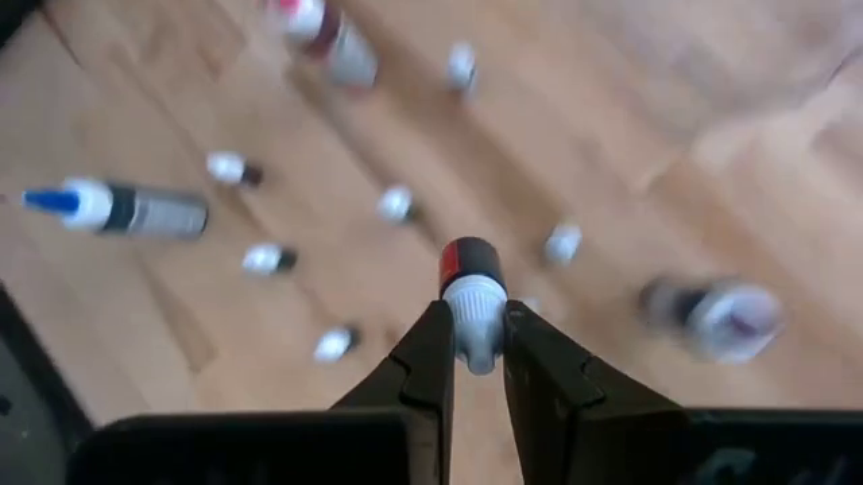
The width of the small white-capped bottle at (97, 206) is 0.032 m.
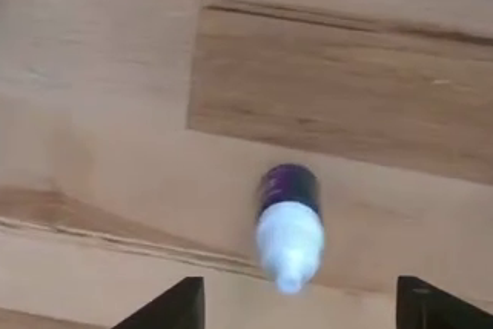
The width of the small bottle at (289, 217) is 0.017 m.
